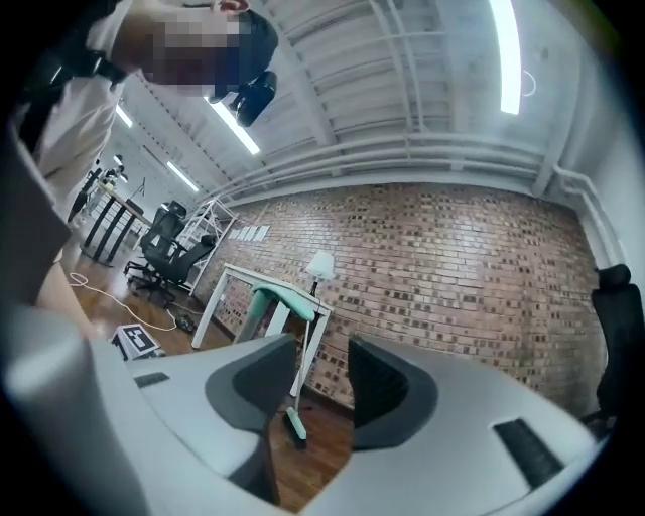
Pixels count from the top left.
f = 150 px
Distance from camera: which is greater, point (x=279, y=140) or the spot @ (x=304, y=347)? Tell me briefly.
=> That's point (x=279, y=140).
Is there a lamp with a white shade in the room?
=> Yes, there is a lamp with a white shade near the wall.
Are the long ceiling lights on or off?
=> The long ceiling lights are on.
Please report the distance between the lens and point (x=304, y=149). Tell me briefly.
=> Maybe 218 cm.
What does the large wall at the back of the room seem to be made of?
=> Brick
